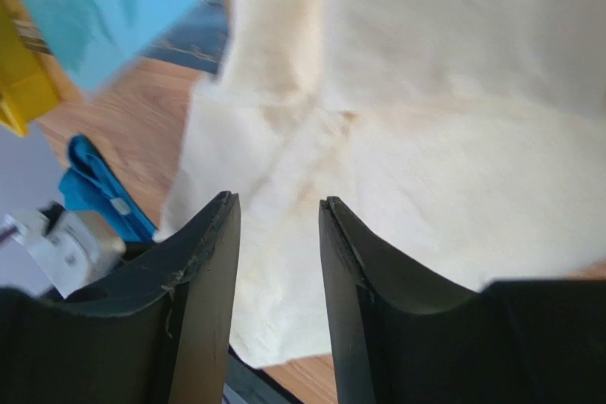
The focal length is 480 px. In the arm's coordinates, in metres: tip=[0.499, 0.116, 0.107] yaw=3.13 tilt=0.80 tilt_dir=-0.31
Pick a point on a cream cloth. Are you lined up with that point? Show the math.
Cream cloth: pixel (500, 104)
Spot straight below the gripper: (421, 95)
Offset right in the picture ≈ 0.031 m
Offset up in the picture ≈ 0.009 m
Picture right, in the arm's axes = (cos(yaw), sin(yaw)) = (cos(3.13), sin(3.13)) = (-1.000, 0.012)
Picture up, in the arm's axes = (-sin(yaw), cos(yaw)) = (-0.012, -1.000)
Move = offset right × picture right + offset up × picture up = 0.031 × (-1.000, 0.012) + 0.009 × (-0.012, -1.000) = (-0.031, -0.009) m
New position = tip + move = (0.499, 0.116) + (-0.031, -0.009) = (0.468, 0.107) m
Distance to move = √((-0.031)² + (-0.009)²) = 0.032 m
Lined up (within 0.02 m)? 0.032 ≥ 0.02, so no
